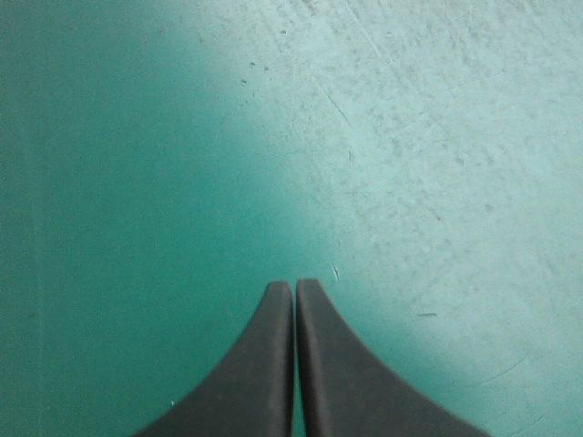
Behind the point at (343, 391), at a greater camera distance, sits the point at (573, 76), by 17.6 centimetres.
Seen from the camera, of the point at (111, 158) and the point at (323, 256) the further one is the point at (111, 158).
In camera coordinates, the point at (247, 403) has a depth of 6.6 centimetres.
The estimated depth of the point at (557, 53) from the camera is 25.0 centimetres.
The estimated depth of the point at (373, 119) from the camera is 26.6 centimetres.
